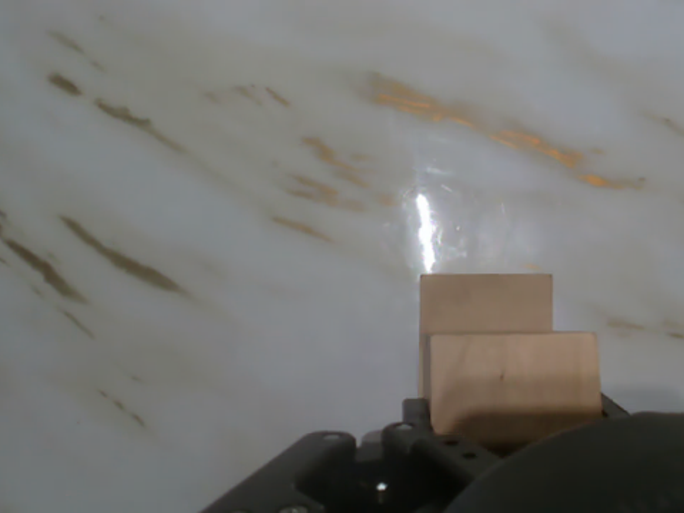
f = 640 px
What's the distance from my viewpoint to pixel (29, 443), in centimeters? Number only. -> 31.1
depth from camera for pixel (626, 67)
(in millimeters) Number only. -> 278
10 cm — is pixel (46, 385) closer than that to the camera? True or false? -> False.
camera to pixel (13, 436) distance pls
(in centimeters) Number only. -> 31.2
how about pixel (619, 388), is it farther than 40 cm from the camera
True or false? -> False.
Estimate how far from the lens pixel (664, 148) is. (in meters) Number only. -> 0.271
